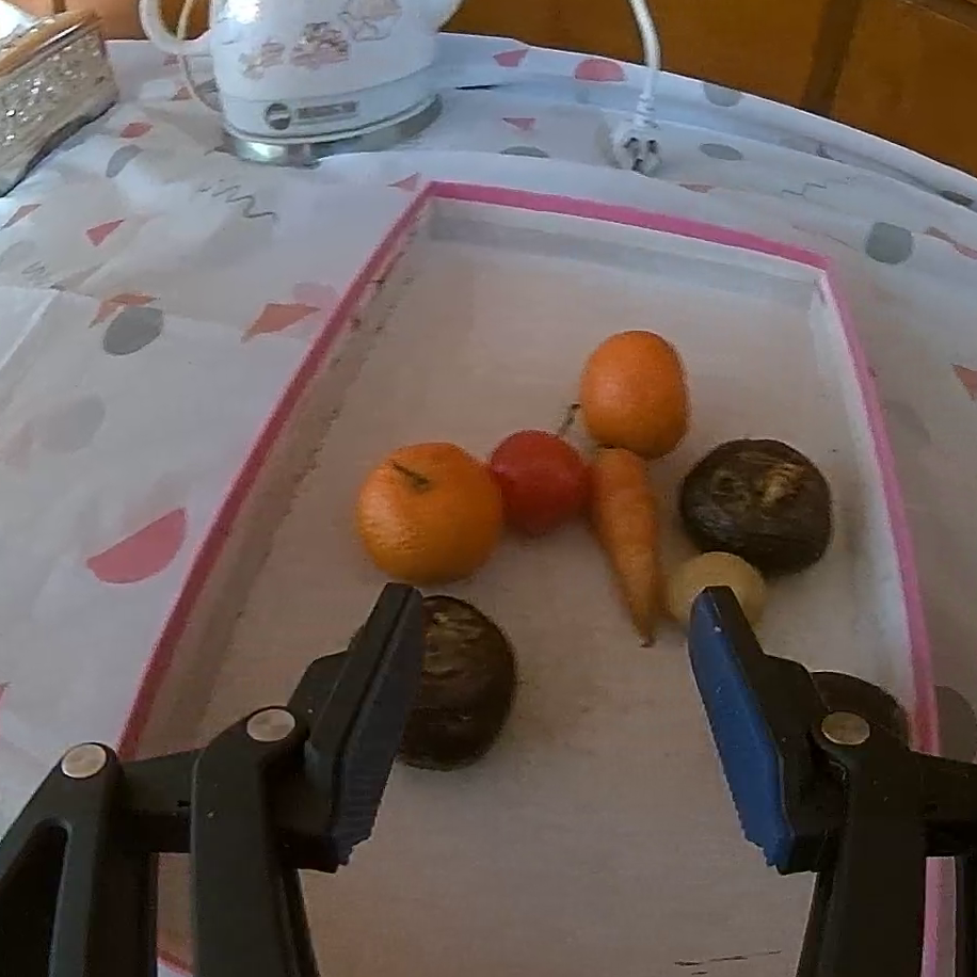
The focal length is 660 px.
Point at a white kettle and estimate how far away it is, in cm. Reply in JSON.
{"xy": [332, 2], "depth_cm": 29.0}
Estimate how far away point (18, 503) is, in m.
0.176
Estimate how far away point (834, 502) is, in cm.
21.3
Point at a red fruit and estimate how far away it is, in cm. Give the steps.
Pixel: (539, 469)
Edges: (527, 430), (557, 527)
Size in pixels = √((557 − 527)² + (527 − 430)²) = 102 px
Physical size ≈ 2.9 cm
Distance = focal length × physical size / size in pixels = 660 × 2.9 / 102 = 18.8 cm
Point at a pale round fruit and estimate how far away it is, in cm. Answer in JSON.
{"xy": [710, 570], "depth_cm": 16.8}
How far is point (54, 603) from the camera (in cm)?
15.5
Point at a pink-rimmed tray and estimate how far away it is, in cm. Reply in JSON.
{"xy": [569, 897], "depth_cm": 12.5}
